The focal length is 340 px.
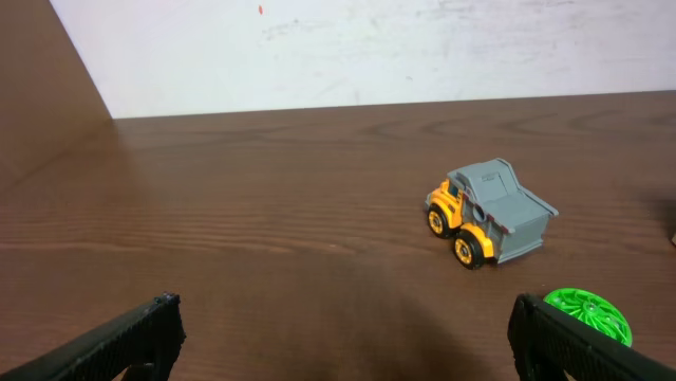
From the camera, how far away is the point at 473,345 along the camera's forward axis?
24.4 cm

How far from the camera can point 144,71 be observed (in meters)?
0.61

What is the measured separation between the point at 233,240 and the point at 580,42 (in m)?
0.56

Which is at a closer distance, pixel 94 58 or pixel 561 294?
pixel 561 294

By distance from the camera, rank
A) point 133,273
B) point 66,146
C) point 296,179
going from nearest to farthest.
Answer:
point 133,273 → point 296,179 → point 66,146

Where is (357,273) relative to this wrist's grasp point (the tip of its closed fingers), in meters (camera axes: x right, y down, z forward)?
(0.016, 0.040, 0.212)

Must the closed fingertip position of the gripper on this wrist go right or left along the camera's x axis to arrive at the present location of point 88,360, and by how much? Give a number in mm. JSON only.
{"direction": "left", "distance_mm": 45}

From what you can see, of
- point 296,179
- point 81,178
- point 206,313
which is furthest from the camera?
point 81,178

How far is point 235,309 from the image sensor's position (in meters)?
0.29

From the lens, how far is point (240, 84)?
1.997 feet

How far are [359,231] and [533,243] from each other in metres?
0.16

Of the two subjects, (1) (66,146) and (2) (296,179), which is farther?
(1) (66,146)

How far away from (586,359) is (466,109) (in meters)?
0.54

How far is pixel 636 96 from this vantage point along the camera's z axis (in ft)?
1.74

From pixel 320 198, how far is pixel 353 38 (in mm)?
288

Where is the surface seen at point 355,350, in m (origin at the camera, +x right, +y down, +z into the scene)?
(0.011, 0.116, 0.250)

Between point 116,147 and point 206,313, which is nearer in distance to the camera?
point 206,313

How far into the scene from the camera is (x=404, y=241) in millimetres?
333

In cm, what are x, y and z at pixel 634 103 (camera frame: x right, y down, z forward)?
(44.6, -13.3, 51.5)

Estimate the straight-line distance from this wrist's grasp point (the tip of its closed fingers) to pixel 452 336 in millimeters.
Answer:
192

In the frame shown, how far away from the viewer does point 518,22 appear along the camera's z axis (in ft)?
1.64

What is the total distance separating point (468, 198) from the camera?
0.925 ft

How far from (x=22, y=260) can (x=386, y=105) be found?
20.87 inches

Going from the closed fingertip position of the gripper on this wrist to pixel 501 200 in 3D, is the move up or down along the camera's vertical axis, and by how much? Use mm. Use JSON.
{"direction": "up", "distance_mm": 26}

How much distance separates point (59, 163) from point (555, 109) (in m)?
0.79

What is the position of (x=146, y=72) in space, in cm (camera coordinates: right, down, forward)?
(-35.1, -21.4, 61.6)

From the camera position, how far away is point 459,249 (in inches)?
11.75
